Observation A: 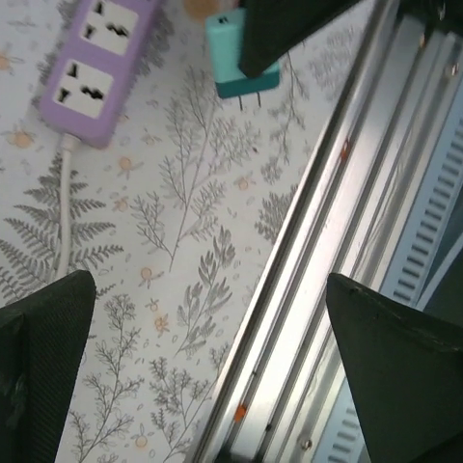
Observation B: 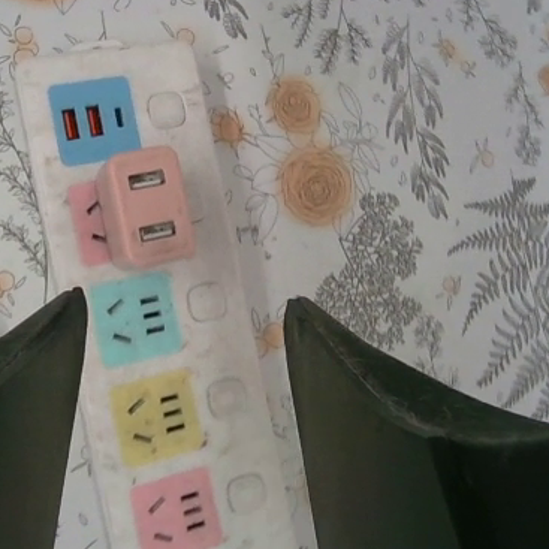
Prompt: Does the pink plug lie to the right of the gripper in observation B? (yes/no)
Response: No.

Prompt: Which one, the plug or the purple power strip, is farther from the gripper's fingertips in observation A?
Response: The purple power strip.

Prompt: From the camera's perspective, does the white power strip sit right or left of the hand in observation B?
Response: Right.

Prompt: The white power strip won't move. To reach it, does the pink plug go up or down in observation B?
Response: Down.

